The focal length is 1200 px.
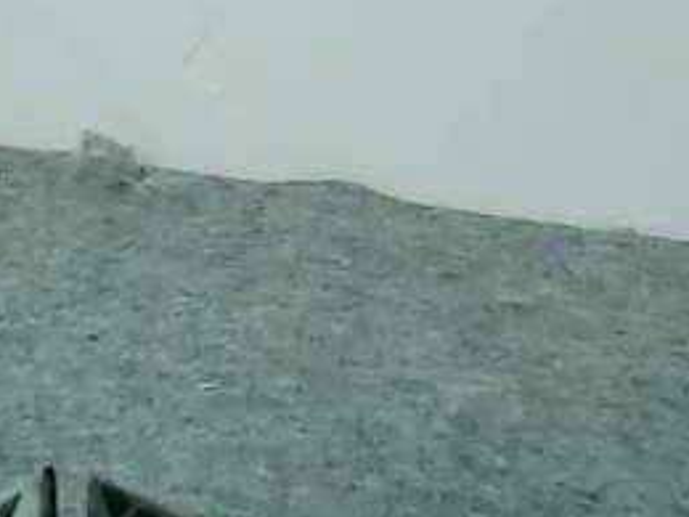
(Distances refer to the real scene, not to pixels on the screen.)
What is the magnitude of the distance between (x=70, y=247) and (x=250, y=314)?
8.0 cm

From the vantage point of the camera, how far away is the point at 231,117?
533 mm

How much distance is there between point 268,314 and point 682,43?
190 millimetres

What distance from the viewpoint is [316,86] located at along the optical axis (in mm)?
519

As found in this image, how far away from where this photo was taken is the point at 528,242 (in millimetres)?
504

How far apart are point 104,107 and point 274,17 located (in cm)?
9.2

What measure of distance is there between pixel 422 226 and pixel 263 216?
0.213 ft

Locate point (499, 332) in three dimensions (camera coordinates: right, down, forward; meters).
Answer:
(0.057, 0.028, 0.461)

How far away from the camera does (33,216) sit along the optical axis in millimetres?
483

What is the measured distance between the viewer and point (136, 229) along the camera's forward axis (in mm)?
486

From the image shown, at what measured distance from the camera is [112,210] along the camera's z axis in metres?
0.492

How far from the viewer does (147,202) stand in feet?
1.635

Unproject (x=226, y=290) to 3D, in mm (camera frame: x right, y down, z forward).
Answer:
(-45, 12, 463)

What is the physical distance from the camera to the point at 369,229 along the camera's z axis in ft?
1.633

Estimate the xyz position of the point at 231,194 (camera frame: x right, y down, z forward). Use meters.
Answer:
(-0.047, -0.027, 0.502)

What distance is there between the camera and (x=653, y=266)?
0.502m

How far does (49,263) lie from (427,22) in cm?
18.0
